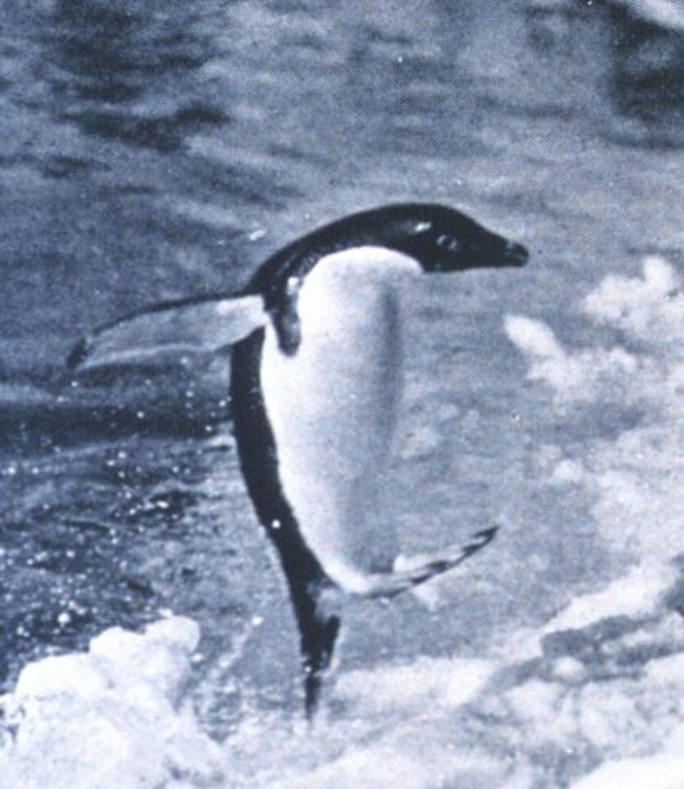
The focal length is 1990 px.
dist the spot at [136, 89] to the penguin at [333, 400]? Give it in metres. 0.38 m.
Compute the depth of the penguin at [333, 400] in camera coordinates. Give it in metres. 2.06 m.
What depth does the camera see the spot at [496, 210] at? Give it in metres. 2.10 m.
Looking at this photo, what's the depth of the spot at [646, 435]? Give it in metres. 2.12 m.
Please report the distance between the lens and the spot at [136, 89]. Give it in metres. 2.03 m.
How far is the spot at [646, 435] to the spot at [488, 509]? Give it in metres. 0.19 m.
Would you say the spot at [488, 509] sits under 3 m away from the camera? Yes.
